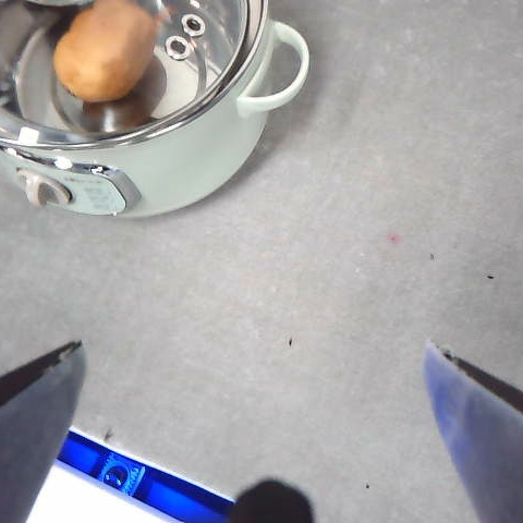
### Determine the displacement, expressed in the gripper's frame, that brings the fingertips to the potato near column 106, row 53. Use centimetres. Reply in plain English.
In gripper coordinates, the offset from the fingertips to the potato near column 106, row 53 is 11.8 cm to the left, 8.3 cm up and 28.8 cm forward.

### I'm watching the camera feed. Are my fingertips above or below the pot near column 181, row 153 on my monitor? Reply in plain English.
In the image, the fingertips are below the pot near column 181, row 153.

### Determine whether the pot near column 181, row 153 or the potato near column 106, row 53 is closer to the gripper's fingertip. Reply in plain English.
Considering the pot near column 181, row 153 and the potato near column 106, row 53, the one nearest the gripper tips turns out to be the pot.

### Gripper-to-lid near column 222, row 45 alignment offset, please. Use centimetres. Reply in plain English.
The planar move that aligns the end effector with the lid near column 222, row 45 is 3.4 cm to the left and 9.1 cm up.

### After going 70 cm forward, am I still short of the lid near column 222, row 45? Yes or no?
no

